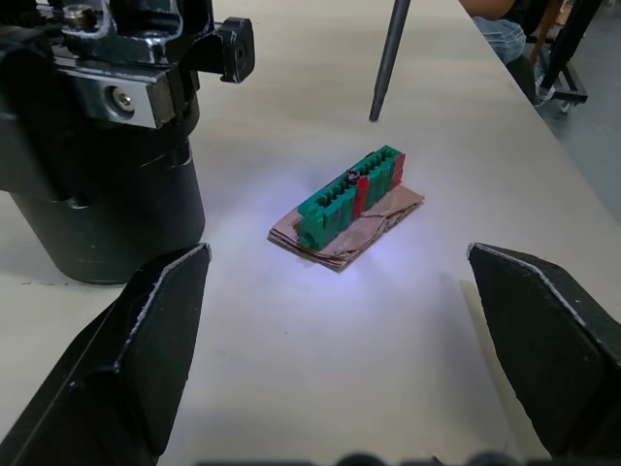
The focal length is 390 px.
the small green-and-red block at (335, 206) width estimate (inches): 0.6
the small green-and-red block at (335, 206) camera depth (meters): 0.118
